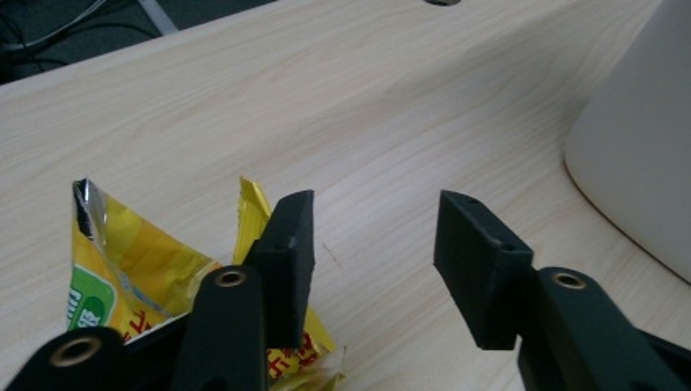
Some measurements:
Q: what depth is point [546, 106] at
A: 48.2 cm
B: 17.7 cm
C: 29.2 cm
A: C
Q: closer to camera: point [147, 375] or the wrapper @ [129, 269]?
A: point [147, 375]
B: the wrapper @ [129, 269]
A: A
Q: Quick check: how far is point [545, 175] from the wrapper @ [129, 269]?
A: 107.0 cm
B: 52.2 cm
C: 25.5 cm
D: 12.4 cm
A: C
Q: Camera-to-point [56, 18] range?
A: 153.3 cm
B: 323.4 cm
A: A
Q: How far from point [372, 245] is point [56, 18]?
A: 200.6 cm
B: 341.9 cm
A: A
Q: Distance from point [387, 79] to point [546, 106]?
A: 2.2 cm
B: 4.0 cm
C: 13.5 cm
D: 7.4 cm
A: C
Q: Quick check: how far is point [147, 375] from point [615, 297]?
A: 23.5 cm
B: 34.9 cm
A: A
